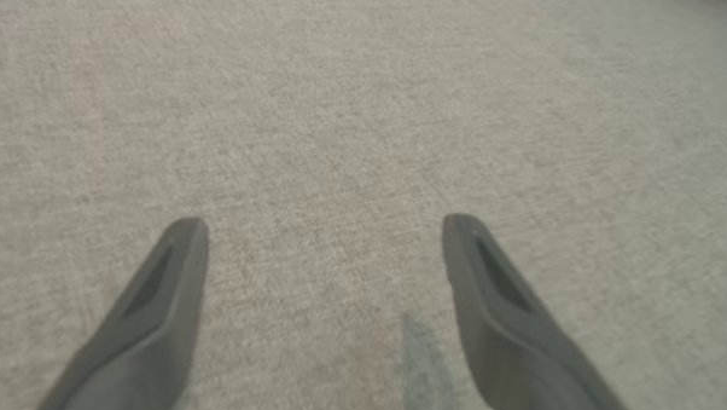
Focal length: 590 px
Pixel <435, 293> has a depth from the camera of 0.125 m.
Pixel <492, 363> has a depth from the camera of 0.081 m.
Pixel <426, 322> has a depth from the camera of 0.119 m.
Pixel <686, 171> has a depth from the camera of 0.193 m.
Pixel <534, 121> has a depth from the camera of 0.188 m.
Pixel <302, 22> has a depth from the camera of 0.198 m.
